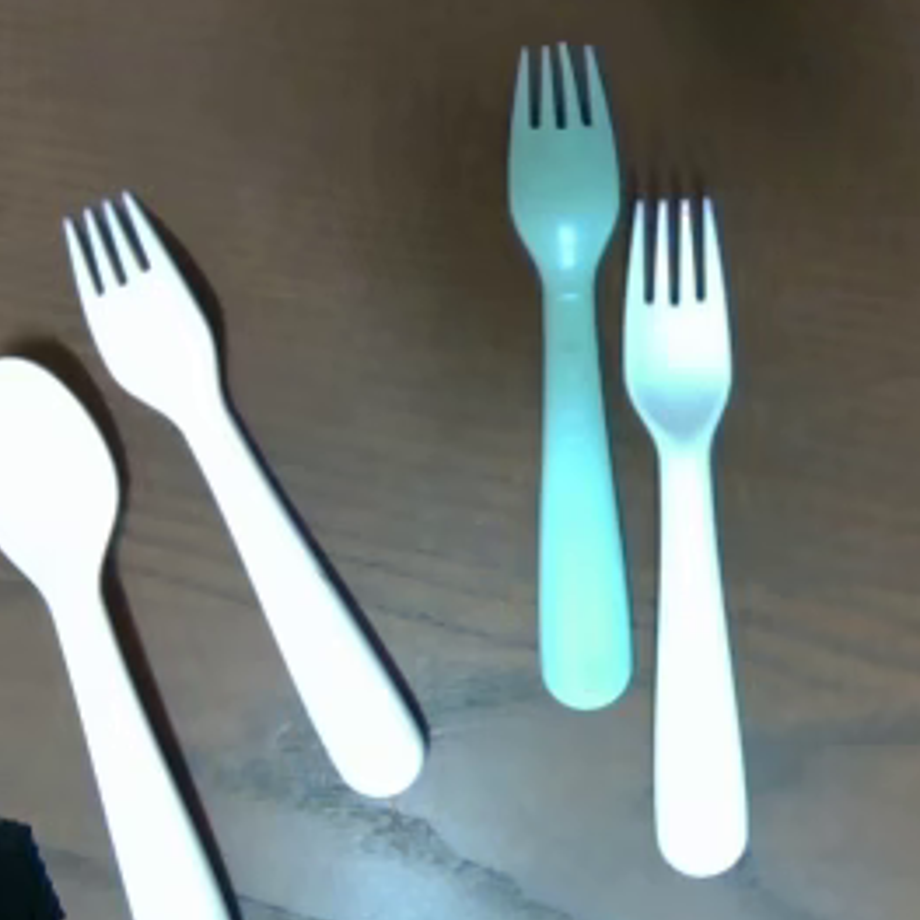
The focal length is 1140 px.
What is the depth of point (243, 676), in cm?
27.9
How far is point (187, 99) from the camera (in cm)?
27.5
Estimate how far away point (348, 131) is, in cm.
27.6
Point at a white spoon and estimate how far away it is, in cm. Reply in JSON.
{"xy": [47, 484], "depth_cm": 27.1}
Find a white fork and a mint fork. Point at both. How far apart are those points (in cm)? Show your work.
White fork: pixel (141, 306), depth ≈ 26.9 cm
Mint fork: pixel (561, 113), depth ≈ 27.2 cm
Offset across the image ≈ 11.0 cm
Depth offset = 27.2 − 26.9 = 0.3 cm
Distance = √(offset across the image² + depth offset²) = √(11.0² + 0.3²) = 11.0 cm
